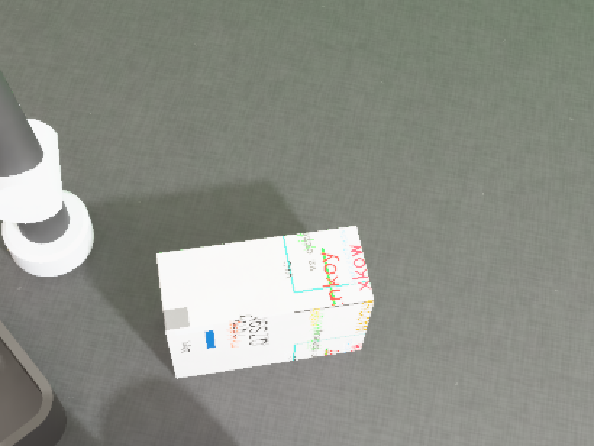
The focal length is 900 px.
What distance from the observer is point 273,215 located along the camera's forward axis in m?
0.82

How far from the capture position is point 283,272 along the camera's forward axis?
675 millimetres

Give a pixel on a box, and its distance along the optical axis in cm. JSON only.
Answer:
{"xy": [264, 300], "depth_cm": 66.3}

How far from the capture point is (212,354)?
2.306 feet

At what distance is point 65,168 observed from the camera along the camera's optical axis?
0.83m

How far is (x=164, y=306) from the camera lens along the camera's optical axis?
658 mm

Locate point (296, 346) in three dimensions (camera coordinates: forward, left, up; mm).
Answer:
(722, 1, -100)

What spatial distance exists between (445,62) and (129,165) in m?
0.33

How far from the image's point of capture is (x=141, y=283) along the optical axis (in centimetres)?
77.8

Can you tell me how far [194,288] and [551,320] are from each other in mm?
317

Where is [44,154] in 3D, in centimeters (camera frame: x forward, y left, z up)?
(68.1, 19.1, 5.2)

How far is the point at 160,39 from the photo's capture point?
91.1 cm

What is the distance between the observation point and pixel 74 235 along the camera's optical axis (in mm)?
759
